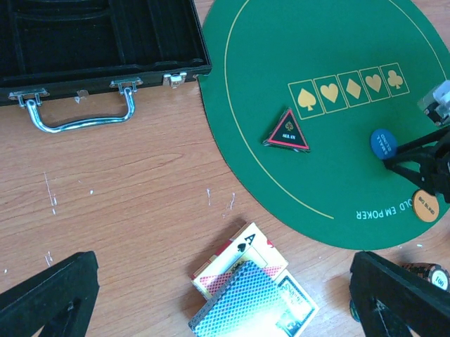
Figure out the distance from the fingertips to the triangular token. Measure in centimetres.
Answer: Looks like 29.1 cm.
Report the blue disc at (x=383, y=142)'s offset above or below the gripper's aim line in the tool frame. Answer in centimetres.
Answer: The gripper should go 6.5 cm down.
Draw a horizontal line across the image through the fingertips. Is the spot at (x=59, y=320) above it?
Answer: No.
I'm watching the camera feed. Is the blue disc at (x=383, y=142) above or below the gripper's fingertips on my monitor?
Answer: In the shot, the blue disc at (x=383, y=142) is above the gripper's fingertips.
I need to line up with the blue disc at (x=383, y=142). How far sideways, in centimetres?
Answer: About 24.3 cm to the right.
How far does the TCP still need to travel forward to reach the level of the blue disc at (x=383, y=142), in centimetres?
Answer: 32.5 cm from the fingertips.
